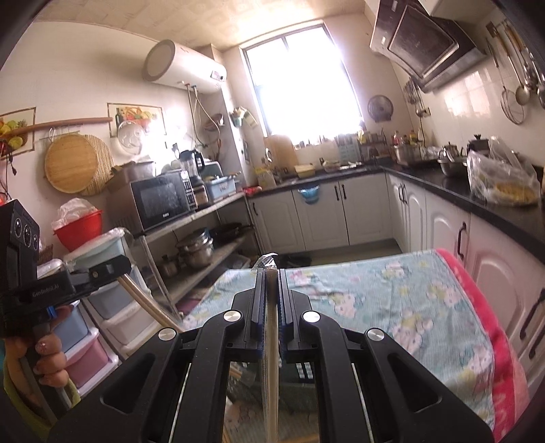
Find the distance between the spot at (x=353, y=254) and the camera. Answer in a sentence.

Relative to the camera, the spot at (x=353, y=254) sits at a depth of 174.7 centimeters.

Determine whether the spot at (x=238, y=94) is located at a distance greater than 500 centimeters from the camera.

no

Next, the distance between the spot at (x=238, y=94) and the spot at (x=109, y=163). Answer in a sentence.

In the real scene, the spot at (x=238, y=94) and the spot at (x=109, y=163) are separated by 179.5 centimeters, point to point.

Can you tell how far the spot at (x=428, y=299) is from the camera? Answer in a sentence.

The camera sees the spot at (x=428, y=299) at a depth of 35.4 centimeters.

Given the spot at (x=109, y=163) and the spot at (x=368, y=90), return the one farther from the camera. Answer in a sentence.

Of the spot at (x=109, y=163) and the spot at (x=368, y=90), the more distant from the viewpoint is the spot at (x=368, y=90).

